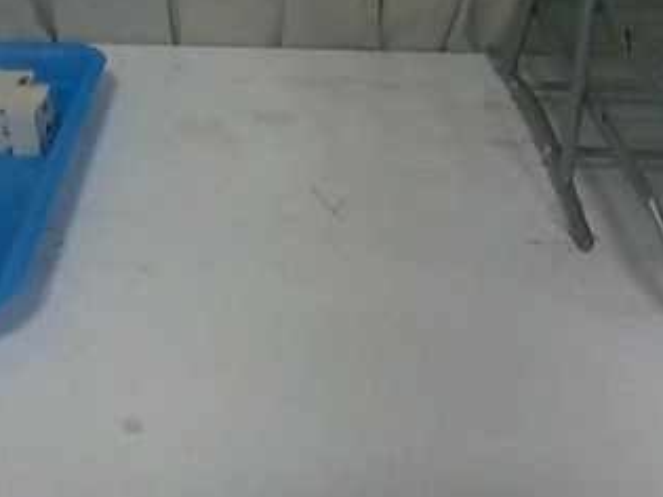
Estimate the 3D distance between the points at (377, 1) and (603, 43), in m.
0.227
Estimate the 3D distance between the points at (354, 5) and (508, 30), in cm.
13.1
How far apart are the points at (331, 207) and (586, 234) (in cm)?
16.6
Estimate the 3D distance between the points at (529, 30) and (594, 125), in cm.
15.7
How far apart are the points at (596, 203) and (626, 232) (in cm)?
3.3
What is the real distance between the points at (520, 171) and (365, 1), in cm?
20.4
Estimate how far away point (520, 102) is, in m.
0.654
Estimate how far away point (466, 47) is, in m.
0.749
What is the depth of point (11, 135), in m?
0.590
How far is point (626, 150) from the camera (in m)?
0.500
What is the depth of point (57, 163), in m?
0.552
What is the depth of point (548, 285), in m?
0.512
